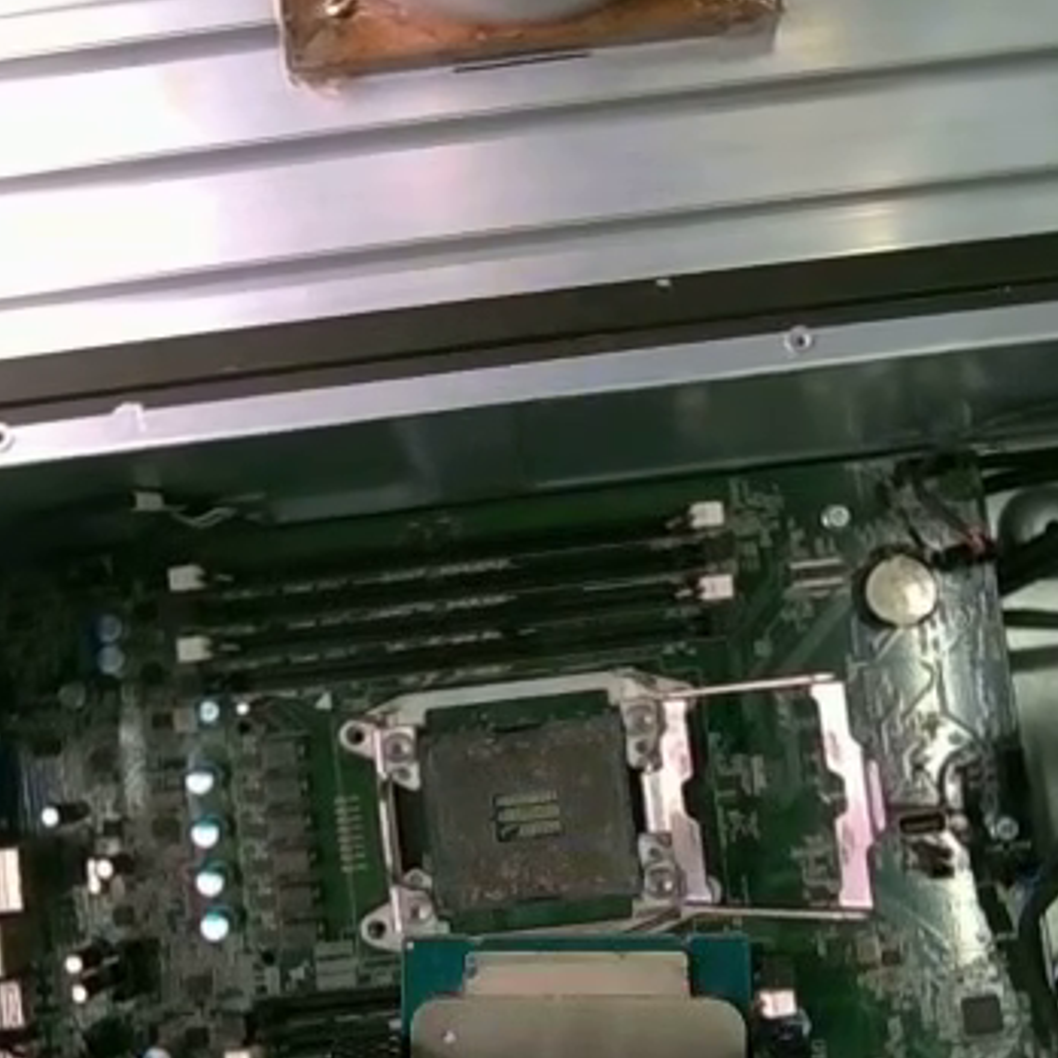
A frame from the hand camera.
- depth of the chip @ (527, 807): 0.344m
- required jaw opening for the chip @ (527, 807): 0.059m
